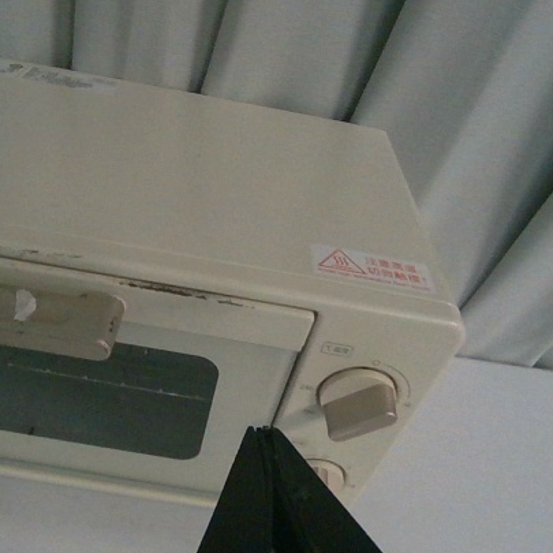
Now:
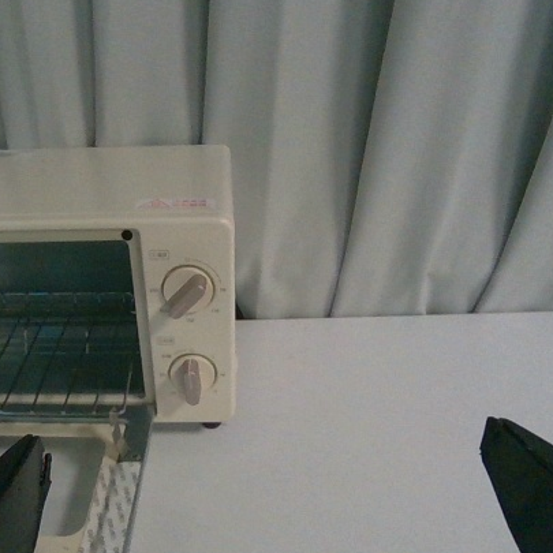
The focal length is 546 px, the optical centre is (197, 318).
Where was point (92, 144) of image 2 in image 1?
[197, 89]
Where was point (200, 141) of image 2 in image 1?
[348, 118]
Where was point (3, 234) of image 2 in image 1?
[98, 277]
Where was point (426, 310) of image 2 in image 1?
[536, 362]
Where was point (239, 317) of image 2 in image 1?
hidden
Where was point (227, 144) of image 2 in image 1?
[388, 130]
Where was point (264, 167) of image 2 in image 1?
[429, 171]
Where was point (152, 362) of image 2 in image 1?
hidden
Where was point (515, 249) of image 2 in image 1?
out of view
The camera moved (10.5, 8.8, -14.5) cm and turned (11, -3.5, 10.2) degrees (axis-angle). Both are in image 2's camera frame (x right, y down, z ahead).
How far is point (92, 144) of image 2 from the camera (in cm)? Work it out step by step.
Same point in image 1: (197, 89)
Lens distortion: small
Corrected for the turn = (197, 89) rotated by (-11, 3.5, -10.2) degrees = (200, 204)
Shift in x = 200 − 92 = 108 px
Pixels from centre = 200 − 197 = 3 px
Depth = (focal length × move right − pixels from centre × move ahead) ÷ shift = (546 × 10.5 − 3 × (-14.5)) ÷ 108 = (5733 − (-43.5)) ÷ 108 = 5776.5 ÷ 108 = 53.5 cm
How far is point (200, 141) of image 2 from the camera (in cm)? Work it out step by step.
Same point in image 1: (348, 118)
Lens distortion: small
Corrected for the turn = (348, 118) rotated by (-11, 3.5, -10.2) degrees = (348, 203)
Shift in x = 348 − 200 = 148 px
Pixels from centre = 348 − 197 = 151 px
Depth = (focal length × move right − pixels from centre × move ahead) ÷ shift = (546 × 10.5 − 151 × (-14.5)) ÷ 148 = (5733 − (-2189.5)) ÷ 148 = 7922.5 ÷ 148 = 53.5 cm
